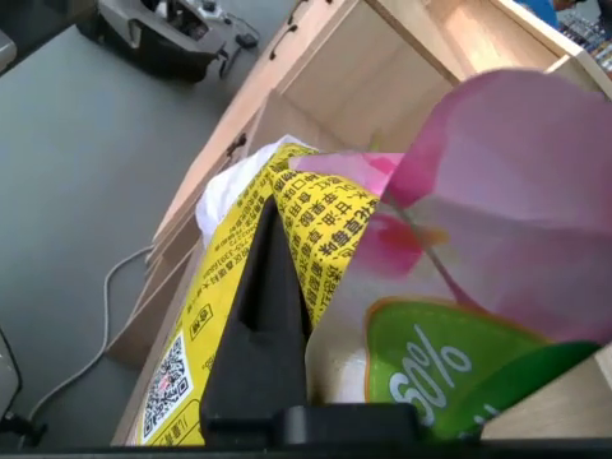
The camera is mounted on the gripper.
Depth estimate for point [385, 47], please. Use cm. Point [385, 47] sits about 83.1 cm away.
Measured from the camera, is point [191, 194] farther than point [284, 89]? yes
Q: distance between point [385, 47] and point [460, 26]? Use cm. Just about 99.8 cm.
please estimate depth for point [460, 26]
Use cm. Close to 162.4 cm.
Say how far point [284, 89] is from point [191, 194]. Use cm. Approximately 40.3 cm.
